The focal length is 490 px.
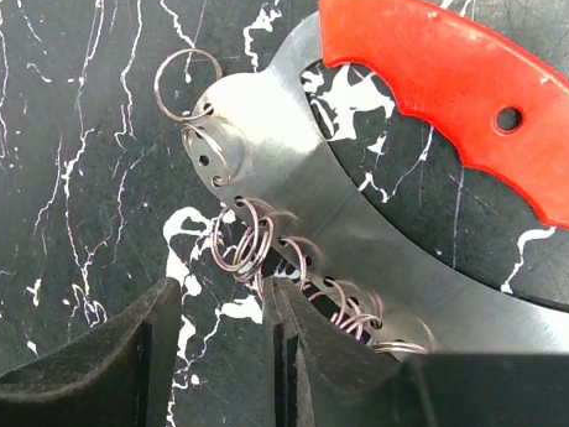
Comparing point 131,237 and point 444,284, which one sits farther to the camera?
point 131,237

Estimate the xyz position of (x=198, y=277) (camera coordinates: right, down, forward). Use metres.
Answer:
(-0.033, 0.025, 0.183)

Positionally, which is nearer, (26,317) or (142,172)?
(142,172)

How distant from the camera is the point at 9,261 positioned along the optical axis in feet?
0.737

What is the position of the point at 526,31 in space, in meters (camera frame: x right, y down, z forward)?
(0.059, -0.045, 0.125)

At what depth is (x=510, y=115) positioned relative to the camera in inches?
5.11

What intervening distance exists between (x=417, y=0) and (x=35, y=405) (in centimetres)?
12.5

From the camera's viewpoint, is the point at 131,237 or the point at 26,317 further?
the point at 26,317

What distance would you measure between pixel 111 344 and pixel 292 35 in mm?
103

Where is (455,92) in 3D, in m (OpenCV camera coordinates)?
(0.044, -0.031, 0.130)

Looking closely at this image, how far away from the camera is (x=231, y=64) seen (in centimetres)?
15.6

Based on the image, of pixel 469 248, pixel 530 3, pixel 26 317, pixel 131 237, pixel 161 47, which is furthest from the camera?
pixel 26 317

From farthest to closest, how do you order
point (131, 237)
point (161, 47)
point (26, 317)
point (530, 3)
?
point (26, 317)
point (131, 237)
point (161, 47)
point (530, 3)

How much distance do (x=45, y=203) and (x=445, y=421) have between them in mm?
207

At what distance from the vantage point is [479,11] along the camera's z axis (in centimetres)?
12.7

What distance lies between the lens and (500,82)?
12.5 cm

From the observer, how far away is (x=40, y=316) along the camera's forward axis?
8.90 inches

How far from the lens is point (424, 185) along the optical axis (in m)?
0.143

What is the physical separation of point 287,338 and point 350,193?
0.227 feet

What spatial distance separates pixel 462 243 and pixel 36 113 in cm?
16.8

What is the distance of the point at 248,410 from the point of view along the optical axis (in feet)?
0.627

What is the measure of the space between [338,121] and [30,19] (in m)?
0.127

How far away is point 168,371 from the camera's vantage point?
118mm
